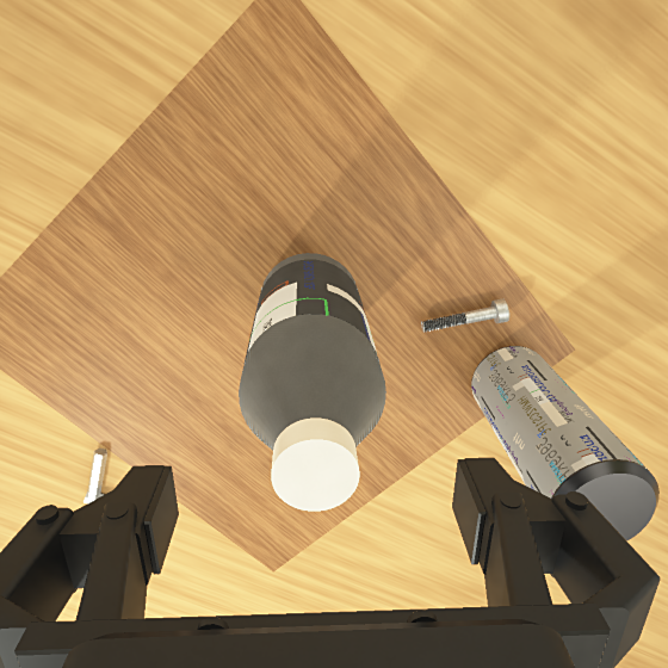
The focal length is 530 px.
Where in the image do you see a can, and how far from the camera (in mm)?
(562, 439), 263 mm

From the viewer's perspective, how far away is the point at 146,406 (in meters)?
0.36

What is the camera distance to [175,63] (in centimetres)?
28.5

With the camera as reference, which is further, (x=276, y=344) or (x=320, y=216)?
(x=320, y=216)

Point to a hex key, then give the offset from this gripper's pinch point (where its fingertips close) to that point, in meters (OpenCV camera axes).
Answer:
(97, 475), offset (-0.163, 0.060, 0.237)

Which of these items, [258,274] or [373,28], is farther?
[258,274]

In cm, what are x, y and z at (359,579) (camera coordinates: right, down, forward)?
(2.1, 20.3, 44.0)

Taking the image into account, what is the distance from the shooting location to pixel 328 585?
1.448 ft

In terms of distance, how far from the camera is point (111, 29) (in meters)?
0.28

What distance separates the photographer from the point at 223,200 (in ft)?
1.03

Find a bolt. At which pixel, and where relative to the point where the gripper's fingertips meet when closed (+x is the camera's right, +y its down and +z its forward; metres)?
(470,316), offset (0.092, -0.051, 0.200)

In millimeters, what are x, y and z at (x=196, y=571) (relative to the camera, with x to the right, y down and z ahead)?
(-111, 192, 428)

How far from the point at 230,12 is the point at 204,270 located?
141 mm

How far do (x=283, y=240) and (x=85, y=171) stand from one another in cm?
11.9

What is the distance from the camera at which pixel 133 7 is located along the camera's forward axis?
27.4 cm

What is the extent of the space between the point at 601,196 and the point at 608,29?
0.09 metres

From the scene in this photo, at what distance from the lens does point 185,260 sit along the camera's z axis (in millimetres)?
326

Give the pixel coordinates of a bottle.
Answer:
[311,379]

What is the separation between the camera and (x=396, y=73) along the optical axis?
0.29 metres

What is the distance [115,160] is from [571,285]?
0.29 meters
